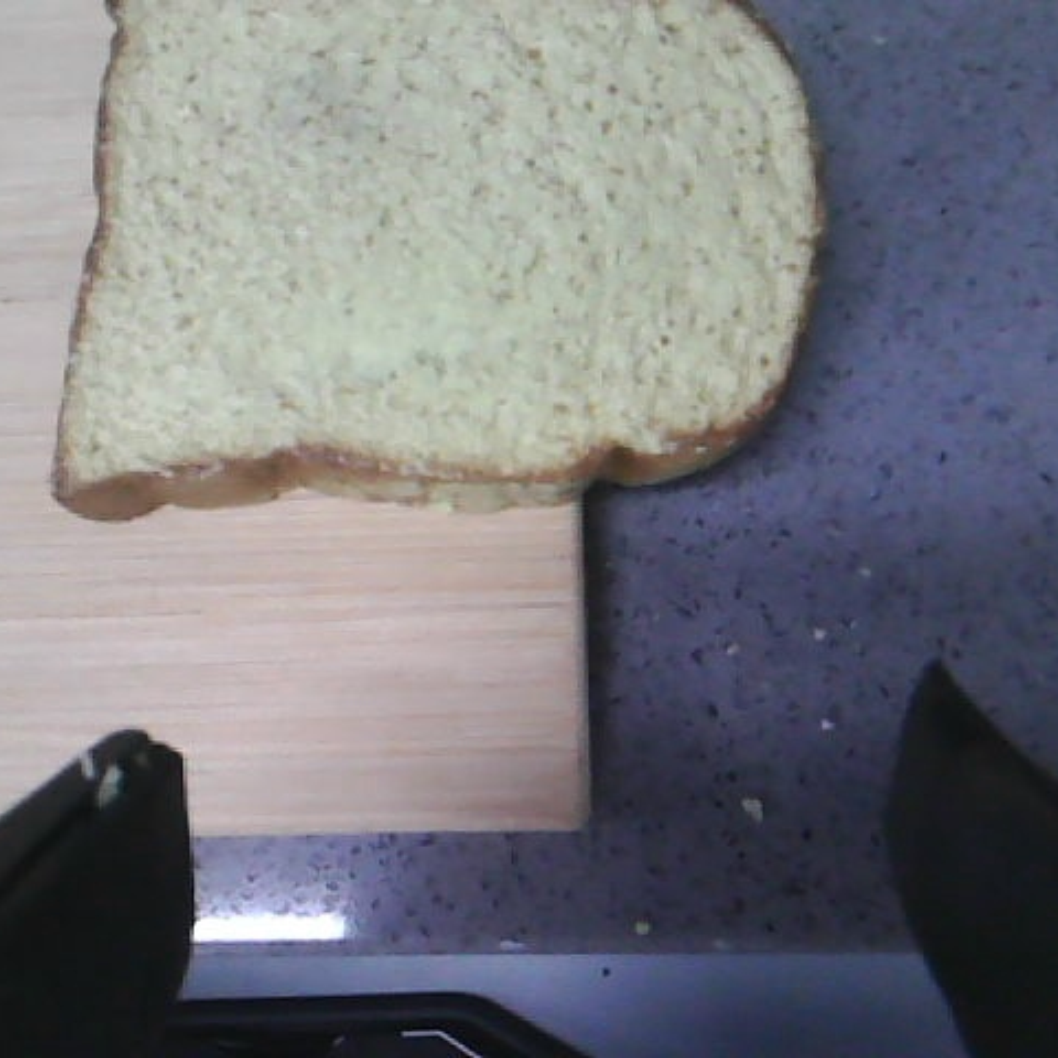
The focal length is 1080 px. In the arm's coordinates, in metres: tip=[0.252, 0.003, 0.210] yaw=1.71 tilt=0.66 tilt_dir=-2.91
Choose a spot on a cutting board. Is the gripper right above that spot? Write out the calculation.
Cutting board: pixel (353, 666)
Spot straight below the gripper: (574, 816)
Gap right in the image ≈ -0.040 m
Gap up in the image ≈ 0.029 m
Image right, in the arm's axes = (cos(yaw), sin(yaw)) = (cos(1.71), sin(1.71)) = (-0.139, 0.990)
Image up, in the arm's axes = (-sin(yaw), cos(yaw)) = (-0.990, -0.139)
Move = gap right · image right + gap up · image up = -0.040 · (-0.139, 0.990) + 0.029 · (-0.990, -0.139) = (-0.023, -0.044) m
Goal = tip + move = (0.252, 0.003) + (-0.023, -0.044) = (0.229, -0.041) m
Distance to move = √((-0.023)² + (-0.044)²) = 0.050 m
Lined up (within 0.02 m)? 0.050 ≥ 0.02, so no
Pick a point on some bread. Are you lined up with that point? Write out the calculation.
Bread: pixel (470, 254)
Spot straight below the gripper: (574, 816)
Gap right in the image ≈ -0.015 m
Gap up in the image ≈ 0.102 m
Image right, in the arm's axes = (cos(yaw), sin(yaw)) = (cos(1.71), sin(1.71)) = (-0.139, 0.990)
Image up, in the arm's axes = (-sin(yaw), cos(yaw)) = (-0.990, -0.139)
Move = gap right · image right + gap up · image up = -0.015 · (-0.139, 0.990) + 0.102 · (-0.990, -0.139) = (-0.099, -0.029) m
Goal = tip + move = (0.252, 0.003) + (-0.099, -0.029) = (0.153, -0.026) m
Distance to move = √((-0.099)² + (-0.029)²) = 0.103 m
Lined up (within 0.02 m)? 0.103 ≥ 0.02, so no
